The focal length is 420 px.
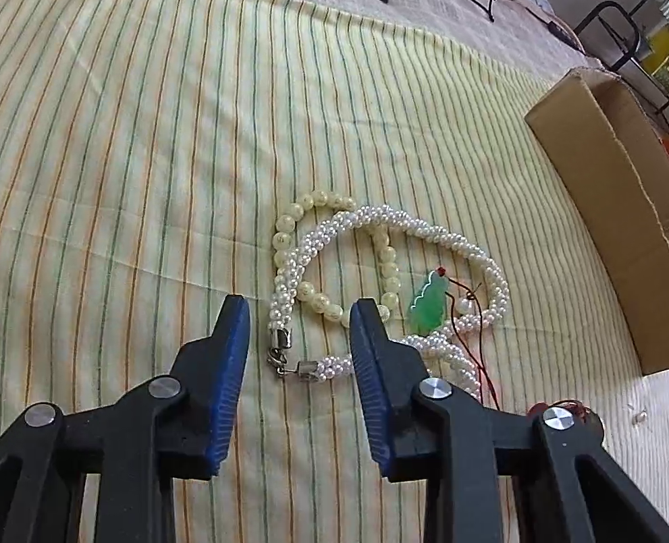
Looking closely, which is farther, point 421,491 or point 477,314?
point 477,314

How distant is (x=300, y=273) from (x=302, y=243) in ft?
0.039

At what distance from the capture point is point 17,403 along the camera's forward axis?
0.100m

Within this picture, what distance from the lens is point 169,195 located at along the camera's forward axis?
150 mm

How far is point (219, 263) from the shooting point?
5.95 inches

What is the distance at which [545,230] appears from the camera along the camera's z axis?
256 mm

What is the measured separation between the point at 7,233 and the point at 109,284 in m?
0.044

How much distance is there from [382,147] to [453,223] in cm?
5.5

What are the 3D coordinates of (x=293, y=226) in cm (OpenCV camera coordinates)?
(-1.6, -1.8, 16.7)

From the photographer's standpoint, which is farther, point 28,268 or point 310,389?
point 310,389

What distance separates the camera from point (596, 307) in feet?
0.847

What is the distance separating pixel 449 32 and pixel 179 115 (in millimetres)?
265

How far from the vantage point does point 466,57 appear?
0.952 ft

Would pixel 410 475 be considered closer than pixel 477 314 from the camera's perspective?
Yes

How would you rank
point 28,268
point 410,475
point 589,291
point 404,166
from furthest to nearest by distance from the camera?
point 589,291, point 404,166, point 28,268, point 410,475

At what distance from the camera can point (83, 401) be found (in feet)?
0.369

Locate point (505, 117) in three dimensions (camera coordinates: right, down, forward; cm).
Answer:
(13.5, -11.4, 28.8)

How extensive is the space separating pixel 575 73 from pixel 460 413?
0.292m

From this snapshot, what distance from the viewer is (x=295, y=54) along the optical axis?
0.689 ft

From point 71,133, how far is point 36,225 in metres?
0.043

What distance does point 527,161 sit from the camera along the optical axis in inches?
11.04

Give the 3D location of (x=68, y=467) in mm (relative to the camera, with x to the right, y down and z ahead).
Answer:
(-51, 42, 64)

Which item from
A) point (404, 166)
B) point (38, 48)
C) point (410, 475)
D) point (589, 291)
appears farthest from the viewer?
point (589, 291)
